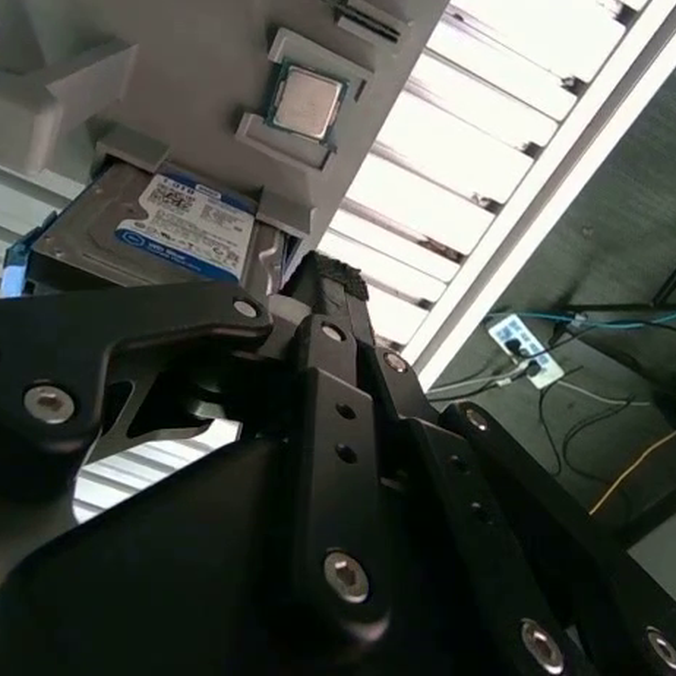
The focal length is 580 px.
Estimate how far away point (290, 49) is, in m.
0.31
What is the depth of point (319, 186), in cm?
35.6
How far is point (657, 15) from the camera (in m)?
0.31
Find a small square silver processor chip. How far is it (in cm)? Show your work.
Location: (309, 97)
Edge pixels: (297, 132), (316, 73)
Size in the image = sqrt((316 - 297)^2 + (132 - 73)^2) = 62 px
Actual size: about 3.2 cm
Depth = focal length * actual size / size in the image = 580 * 3.2 / 62 = 29.9 cm
